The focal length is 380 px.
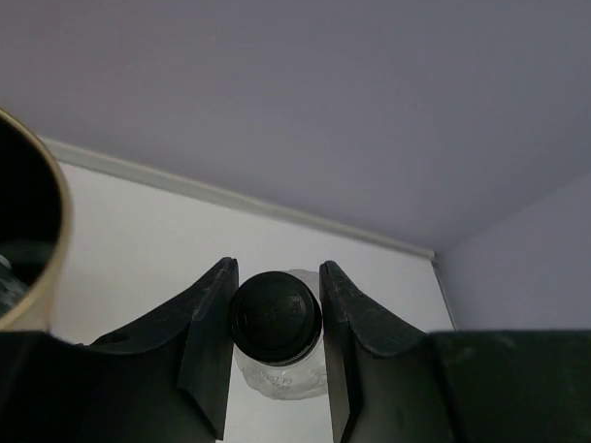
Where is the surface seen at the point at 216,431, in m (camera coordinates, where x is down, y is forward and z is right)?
(0.058, 0.104, -0.022)

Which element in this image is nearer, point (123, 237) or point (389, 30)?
point (389, 30)

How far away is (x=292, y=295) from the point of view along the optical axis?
0.118 meters

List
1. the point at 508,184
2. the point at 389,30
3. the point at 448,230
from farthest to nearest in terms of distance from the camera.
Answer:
the point at 448,230 > the point at 508,184 > the point at 389,30

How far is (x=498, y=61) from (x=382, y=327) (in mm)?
590

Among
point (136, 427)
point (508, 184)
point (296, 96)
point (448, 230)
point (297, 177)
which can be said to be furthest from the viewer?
point (448, 230)

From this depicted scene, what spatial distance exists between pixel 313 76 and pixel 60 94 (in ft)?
1.163

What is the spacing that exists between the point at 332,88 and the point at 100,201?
39.2cm

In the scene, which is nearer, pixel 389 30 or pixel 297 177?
pixel 389 30

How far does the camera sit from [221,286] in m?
0.114

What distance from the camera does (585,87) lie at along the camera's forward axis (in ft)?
1.933

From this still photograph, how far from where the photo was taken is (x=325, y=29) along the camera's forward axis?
487mm

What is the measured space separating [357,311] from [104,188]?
604 millimetres

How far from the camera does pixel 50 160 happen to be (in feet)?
0.959

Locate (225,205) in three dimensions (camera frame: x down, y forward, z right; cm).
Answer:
(-3.1, 72.3, -13.3)

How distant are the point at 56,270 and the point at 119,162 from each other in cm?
42.0

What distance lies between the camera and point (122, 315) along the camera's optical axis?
0.508 meters

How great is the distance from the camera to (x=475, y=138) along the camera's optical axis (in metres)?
0.664

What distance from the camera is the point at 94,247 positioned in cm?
53.9

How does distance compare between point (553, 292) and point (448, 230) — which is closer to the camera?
point (553, 292)

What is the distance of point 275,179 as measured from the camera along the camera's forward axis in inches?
27.72

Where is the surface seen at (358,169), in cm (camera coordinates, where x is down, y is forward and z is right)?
(-9.7, 70.3, 11.7)

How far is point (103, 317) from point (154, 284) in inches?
3.34
